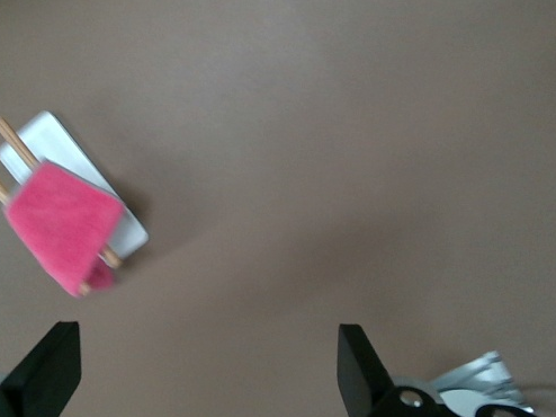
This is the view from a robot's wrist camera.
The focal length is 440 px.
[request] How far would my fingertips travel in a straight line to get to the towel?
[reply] approximately 42.4cm
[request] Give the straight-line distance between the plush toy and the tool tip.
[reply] can't see any plush toy
